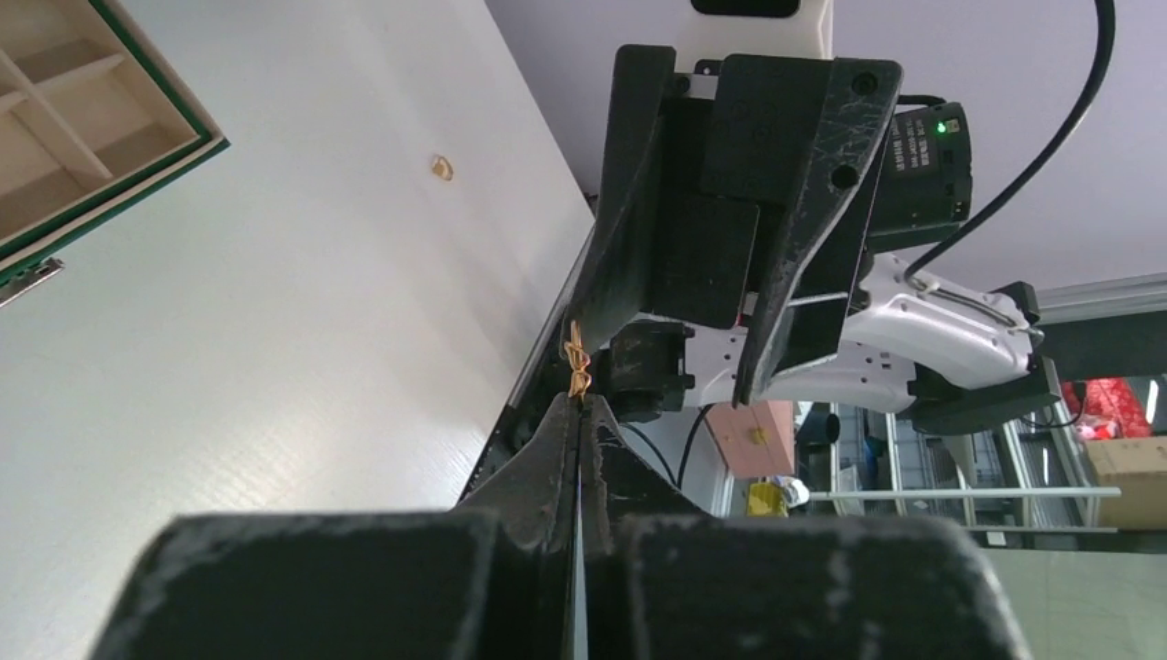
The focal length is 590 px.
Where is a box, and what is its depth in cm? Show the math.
Position in the image: (1129, 461)
Endpoints: (1126, 439), (1126, 528)
Span in pixels = 528 − 439 = 89 px
Actual span ≈ 51.6 cm
Distance = focal length × actual span / span in pixels = 590 × 51.6 / 89 = 342.1 cm
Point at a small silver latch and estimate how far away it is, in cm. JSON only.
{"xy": [50, 267], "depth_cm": 22.7}
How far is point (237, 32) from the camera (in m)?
0.367
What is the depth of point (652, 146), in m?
0.207
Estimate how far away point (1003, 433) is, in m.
3.845
